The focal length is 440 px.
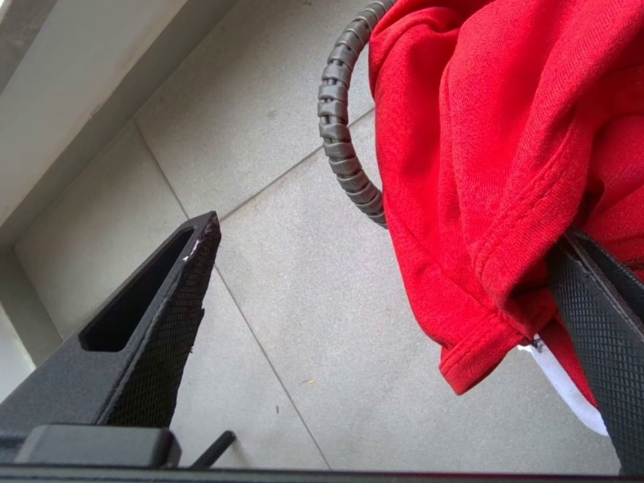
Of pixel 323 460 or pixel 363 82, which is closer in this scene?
pixel 363 82

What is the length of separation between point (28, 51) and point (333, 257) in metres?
0.47

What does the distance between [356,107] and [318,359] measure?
1.389ft

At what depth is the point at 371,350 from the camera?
701 millimetres

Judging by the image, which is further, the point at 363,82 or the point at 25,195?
the point at 25,195

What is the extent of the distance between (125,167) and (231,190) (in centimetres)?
25.2

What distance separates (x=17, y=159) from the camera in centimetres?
75.1

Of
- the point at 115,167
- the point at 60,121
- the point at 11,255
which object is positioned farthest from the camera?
the point at 11,255

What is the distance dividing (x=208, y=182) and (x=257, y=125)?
0.484 feet

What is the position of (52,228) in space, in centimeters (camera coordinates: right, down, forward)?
(-61.2, -2.9, 101.6)

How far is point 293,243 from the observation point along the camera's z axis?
28.12 inches

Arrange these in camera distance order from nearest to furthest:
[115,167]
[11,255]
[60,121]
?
[60,121], [115,167], [11,255]

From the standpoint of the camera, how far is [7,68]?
1.739ft

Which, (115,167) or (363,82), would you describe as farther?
(115,167)

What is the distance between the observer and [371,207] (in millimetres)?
201

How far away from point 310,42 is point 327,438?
2.199 feet

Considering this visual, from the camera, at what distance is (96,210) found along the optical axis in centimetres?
92.7

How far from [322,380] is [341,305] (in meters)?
0.16

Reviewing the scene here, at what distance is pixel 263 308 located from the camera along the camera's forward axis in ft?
2.56

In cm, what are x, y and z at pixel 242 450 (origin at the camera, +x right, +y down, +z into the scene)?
(-16.7, 44.2, 91.8)

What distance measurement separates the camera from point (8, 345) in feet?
3.40

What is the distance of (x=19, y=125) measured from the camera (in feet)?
2.17

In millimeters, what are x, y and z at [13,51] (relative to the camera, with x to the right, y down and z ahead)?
(-351, -216, 513)
